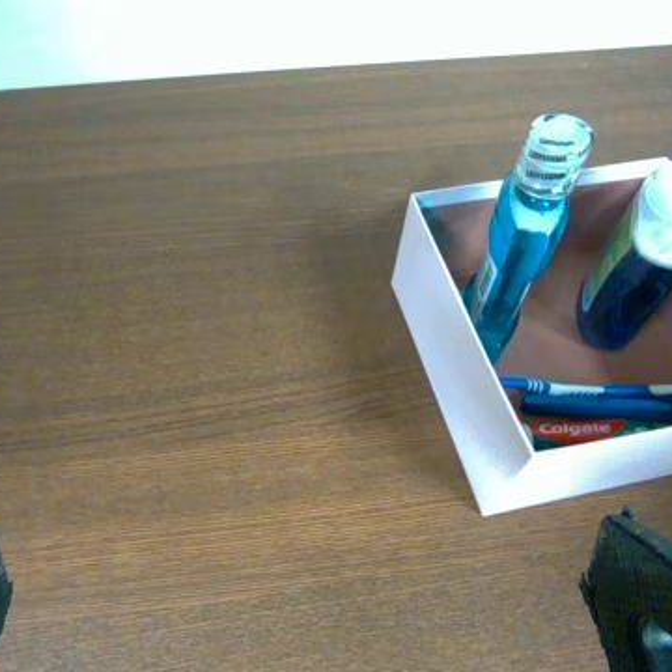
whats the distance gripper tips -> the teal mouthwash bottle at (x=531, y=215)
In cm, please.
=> 28.2
